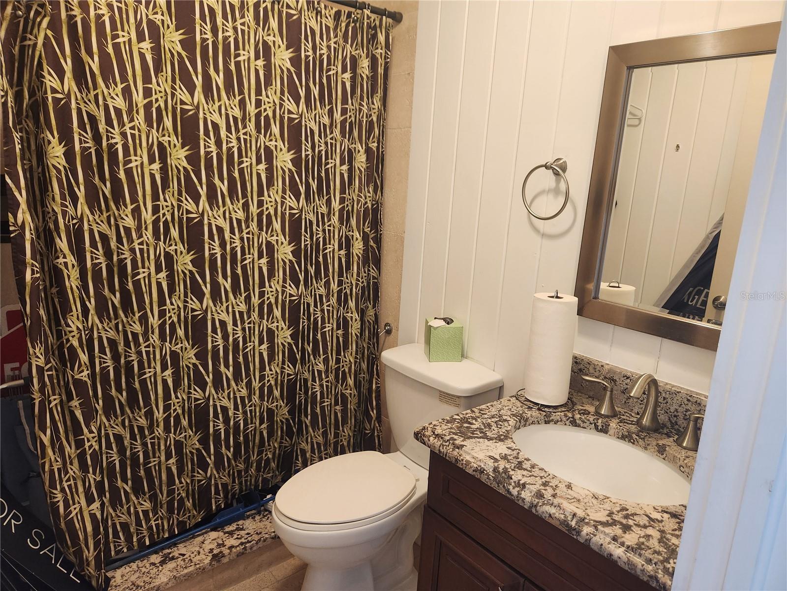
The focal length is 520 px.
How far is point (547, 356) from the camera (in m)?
1.339
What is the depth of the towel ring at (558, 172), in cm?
149.5
